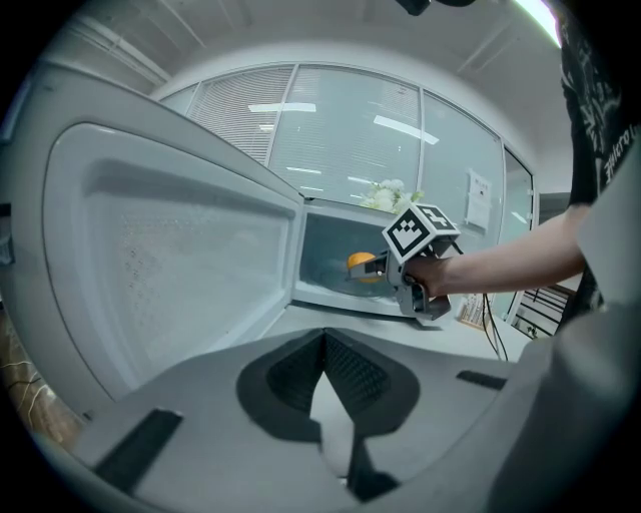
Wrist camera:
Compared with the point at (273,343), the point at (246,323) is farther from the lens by 10.6 cm.
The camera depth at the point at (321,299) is 34.9 cm.
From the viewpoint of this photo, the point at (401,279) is 19.9 cm away.
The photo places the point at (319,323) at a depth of 30.6 cm.
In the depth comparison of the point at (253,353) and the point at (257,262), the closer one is the point at (253,353).
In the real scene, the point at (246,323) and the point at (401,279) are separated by 22.4 cm, point to point.
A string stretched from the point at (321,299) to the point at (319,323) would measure 5.9 cm.
